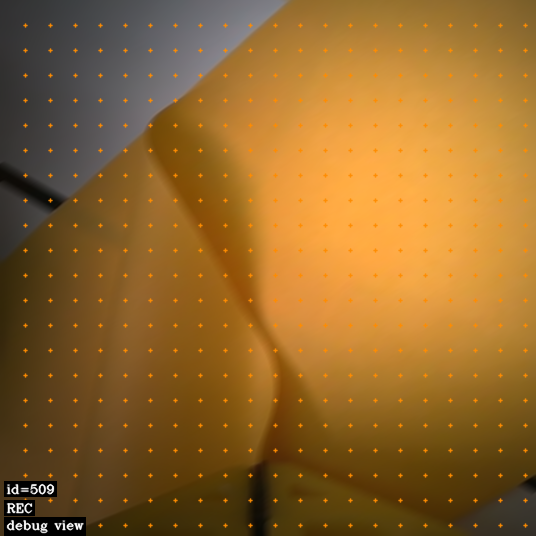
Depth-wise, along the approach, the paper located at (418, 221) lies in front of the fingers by 1.9 centimeters.
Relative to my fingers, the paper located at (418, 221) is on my right.
